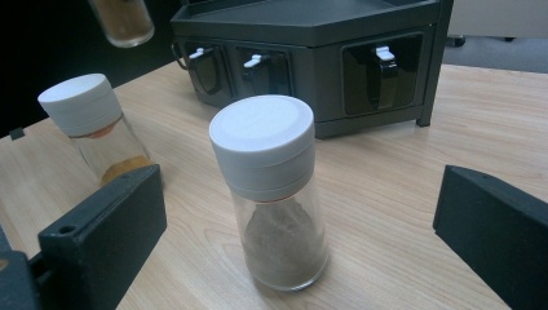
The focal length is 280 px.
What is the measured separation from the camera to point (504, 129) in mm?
338

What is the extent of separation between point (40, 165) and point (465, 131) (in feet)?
2.041

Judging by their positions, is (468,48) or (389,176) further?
(468,48)

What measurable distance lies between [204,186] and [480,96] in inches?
16.04

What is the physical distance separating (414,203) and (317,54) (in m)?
0.182

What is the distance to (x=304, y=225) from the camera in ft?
0.614

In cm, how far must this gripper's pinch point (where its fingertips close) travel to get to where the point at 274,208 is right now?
6.2

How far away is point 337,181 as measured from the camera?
314 millimetres

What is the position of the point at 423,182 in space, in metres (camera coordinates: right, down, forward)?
(0.156, 0.029, 0.293)

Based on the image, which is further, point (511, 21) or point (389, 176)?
point (511, 21)

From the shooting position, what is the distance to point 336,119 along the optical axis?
0.353m

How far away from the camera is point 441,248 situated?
0.232m

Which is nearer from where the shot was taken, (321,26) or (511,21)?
(321,26)

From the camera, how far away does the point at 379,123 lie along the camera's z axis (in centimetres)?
36.0

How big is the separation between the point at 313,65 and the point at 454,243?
25.5cm

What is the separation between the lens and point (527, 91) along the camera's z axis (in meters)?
0.396

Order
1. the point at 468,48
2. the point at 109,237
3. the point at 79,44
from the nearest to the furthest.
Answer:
1. the point at 109,237
2. the point at 79,44
3. the point at 468,48

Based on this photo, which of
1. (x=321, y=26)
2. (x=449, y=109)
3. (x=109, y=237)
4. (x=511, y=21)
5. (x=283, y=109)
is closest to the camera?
(x=109, y=237)

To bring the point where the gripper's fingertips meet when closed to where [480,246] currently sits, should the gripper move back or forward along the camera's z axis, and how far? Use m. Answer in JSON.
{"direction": "back", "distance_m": 0.033}

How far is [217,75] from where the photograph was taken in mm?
428

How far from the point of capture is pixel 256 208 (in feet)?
0.555

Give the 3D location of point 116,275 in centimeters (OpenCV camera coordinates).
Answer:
(-3.8, 2.9, 6.7)

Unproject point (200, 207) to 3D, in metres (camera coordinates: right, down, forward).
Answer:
(-0.081, 0.058, 0.316)

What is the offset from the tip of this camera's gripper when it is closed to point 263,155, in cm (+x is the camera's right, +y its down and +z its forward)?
(-1.4, -0.6, 2.9)

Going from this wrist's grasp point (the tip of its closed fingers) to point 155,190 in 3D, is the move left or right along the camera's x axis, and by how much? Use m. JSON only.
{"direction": "left", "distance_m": 0.044}

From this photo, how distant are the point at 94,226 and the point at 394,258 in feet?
0.761

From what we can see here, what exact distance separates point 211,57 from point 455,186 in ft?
1.262
